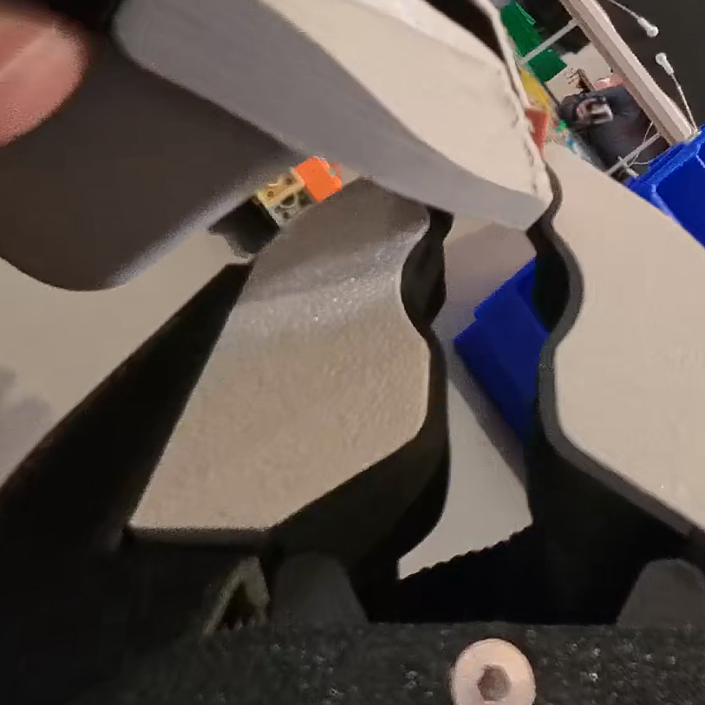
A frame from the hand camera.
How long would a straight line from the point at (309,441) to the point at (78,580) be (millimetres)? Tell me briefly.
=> Approximately 22 mm.
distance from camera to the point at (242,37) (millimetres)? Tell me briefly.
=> 63 mm from the camera.
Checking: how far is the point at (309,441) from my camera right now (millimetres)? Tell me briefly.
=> Depth: 77 mm.
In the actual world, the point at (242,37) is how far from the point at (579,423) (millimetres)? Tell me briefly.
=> Roughly 51 mm in a straight line.
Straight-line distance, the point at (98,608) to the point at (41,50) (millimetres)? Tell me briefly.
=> Roughly 47 mm in a straight line.
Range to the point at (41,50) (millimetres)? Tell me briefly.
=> That's 62 mm.
